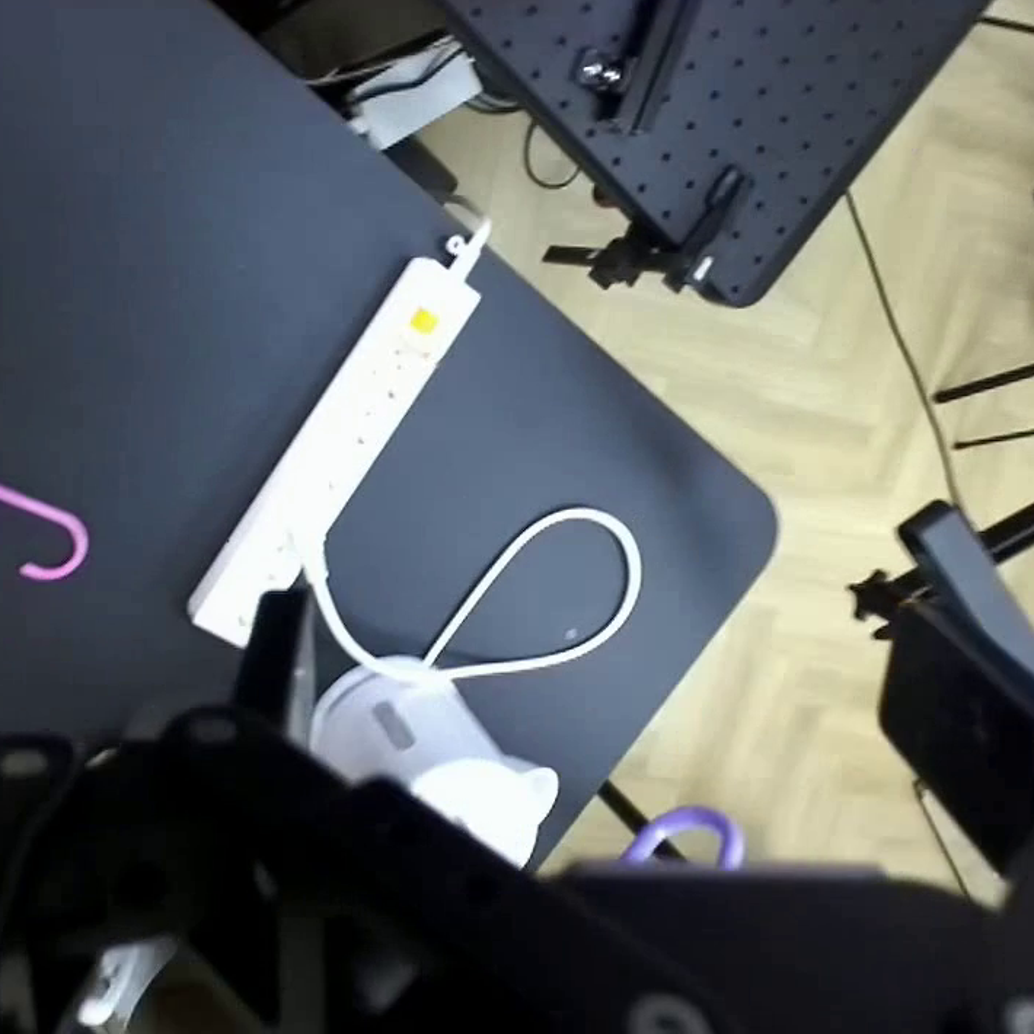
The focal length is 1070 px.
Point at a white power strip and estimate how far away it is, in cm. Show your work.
Pixel: (389, 366)
Endpoints: (214, 634), (479, 227)
Size in the image = √((479 − 214)² + (634 − 227)²) = 486 px
Actual size ≈ 36.8 cm
Distance = focal length × actual size ÷ size in the image = 1070 × 36.8 ÷ 486 = 81.0 cm
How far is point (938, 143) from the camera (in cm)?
183.4
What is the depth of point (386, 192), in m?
0.785
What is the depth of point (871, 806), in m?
2.233
